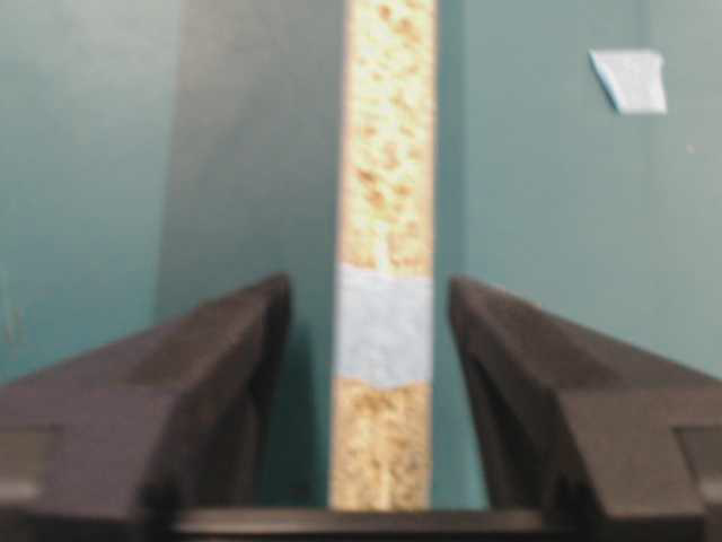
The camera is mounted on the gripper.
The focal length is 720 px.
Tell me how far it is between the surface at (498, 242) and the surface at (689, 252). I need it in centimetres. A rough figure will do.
Approximately 6 centimetres.

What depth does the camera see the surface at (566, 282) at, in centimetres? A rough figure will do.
20 centimetres from the camera.

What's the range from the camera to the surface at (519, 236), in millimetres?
That's 206 millimetres.

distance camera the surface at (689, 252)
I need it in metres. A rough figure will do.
Roughly 0.21 metres from the viewpoint.

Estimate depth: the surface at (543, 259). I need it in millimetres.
Roughly 205 millimetres.

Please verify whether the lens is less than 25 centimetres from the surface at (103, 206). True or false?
true

